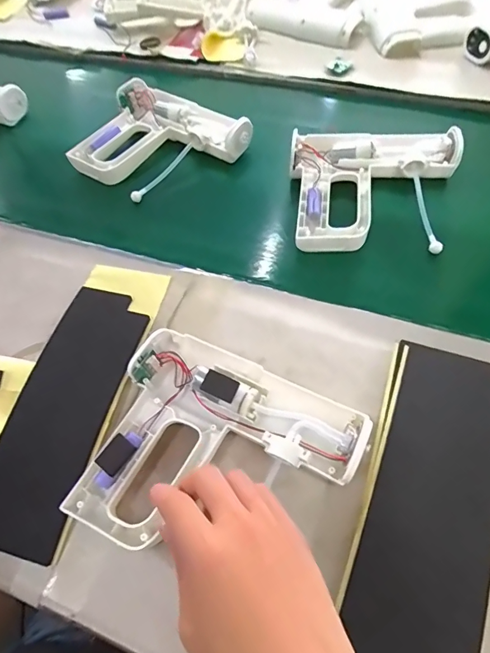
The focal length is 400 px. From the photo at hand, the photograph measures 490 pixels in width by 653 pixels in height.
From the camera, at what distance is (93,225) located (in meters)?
0.557

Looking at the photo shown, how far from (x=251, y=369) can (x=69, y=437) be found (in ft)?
0.661

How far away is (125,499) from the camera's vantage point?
13.94 inches

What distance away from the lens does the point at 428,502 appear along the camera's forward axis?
32.5 centimetres

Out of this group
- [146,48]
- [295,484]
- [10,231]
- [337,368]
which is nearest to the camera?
[295,484]

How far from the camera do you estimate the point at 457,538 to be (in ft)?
1.008

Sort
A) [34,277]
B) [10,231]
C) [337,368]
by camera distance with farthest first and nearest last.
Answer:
[10,231], [34,277], [337,368]

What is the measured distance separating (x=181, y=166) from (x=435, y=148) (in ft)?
1.120

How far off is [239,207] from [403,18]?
47.4cm

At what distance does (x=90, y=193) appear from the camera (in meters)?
0.567

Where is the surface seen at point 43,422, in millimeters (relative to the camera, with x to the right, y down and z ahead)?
(-200, 96, 400)

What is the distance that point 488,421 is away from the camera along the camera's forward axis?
0.345 meters

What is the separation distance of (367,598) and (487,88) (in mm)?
696

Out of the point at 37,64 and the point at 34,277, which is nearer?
the point at 34,277

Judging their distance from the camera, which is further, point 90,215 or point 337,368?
point 90,215

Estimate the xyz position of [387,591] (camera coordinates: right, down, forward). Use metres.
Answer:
(0.108, 0.201, 0.305)

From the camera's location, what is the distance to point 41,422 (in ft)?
1.311

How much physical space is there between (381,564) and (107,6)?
0.952 m

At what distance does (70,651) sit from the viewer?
0.416 m

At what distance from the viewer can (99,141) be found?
59.8 centimetres

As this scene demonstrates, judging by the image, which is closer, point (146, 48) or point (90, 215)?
point (90, 215)

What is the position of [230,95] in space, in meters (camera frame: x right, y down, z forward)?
(-0.026, -0.408, 0.711)

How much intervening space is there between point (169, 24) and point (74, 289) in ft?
2.047
